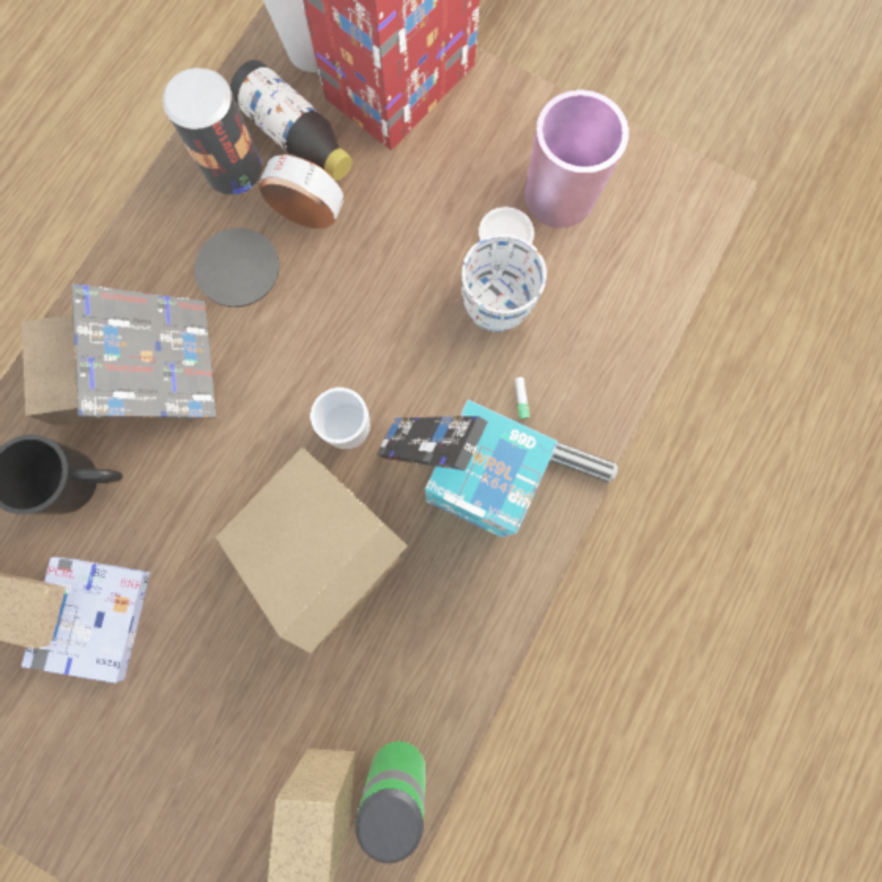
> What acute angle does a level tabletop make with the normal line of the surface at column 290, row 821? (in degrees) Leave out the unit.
90
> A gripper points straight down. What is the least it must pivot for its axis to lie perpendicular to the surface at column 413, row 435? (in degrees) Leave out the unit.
64
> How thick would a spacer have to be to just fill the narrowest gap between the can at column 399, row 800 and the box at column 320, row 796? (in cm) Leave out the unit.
1.7
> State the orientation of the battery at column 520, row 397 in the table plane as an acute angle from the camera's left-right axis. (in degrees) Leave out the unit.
83
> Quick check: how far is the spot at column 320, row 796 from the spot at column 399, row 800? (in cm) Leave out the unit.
6.6
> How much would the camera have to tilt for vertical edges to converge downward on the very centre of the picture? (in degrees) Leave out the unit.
10
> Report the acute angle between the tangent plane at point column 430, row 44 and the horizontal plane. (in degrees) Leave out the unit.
90
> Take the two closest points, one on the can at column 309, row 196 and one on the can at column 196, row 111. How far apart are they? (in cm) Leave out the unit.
2.7
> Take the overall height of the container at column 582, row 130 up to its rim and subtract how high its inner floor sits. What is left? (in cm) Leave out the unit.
10.4
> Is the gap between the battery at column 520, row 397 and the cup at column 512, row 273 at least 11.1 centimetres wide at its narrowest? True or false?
false
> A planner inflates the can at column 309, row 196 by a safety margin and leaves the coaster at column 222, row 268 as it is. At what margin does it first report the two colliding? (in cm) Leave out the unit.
3.0
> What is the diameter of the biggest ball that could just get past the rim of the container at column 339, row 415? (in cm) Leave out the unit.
5.1
